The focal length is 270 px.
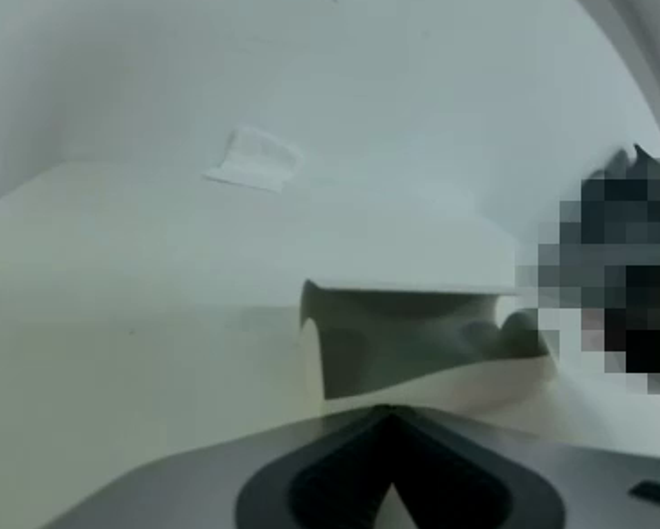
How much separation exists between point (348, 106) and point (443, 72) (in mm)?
179

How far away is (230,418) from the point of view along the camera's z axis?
11.3cm

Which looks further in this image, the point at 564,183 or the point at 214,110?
the point at 564,183

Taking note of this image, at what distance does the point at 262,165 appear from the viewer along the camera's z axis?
419 mm

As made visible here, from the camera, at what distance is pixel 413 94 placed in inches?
15.65

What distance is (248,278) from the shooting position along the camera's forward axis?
8.08 inches

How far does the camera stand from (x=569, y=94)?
0.418m

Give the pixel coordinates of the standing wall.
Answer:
[413,343]

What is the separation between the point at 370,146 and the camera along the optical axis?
1.435 ft

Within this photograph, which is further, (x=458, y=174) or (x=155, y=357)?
(x=458, y=174)

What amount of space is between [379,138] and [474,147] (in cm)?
20.8

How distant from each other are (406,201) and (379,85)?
0.200m

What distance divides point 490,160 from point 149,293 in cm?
60.6

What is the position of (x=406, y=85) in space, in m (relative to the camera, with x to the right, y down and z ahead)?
(0.112, -0.298, 0.388)

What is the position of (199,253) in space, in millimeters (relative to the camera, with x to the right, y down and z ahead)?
(-105, -9, 218)

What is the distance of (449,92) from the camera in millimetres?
401

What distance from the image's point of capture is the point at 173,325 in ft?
0.498
